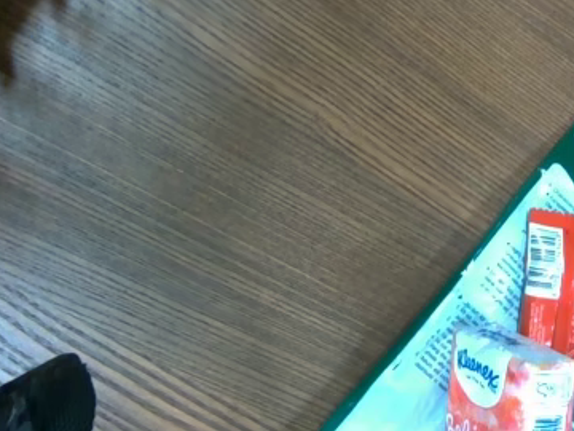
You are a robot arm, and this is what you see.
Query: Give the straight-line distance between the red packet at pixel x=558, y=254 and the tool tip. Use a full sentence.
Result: Right now, the red packet at pixel x=558, y=254 is 16 cm from the gripper tips.
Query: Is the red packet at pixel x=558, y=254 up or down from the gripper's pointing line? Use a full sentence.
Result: In gripper coordinates, the vertical direction toward the red packet at pixel x=558, y=254 is down.
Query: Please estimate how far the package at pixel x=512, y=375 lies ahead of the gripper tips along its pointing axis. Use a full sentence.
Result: The fingertips would come level with the package at pixel x=512, y=375 after a forward move of 7 cm.
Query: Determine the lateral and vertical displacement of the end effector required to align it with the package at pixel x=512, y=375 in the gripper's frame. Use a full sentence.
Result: To line the gripper up with the package at pixel x=512, y=375 in its own frame, it should move 5 cm right and 7 cm down.
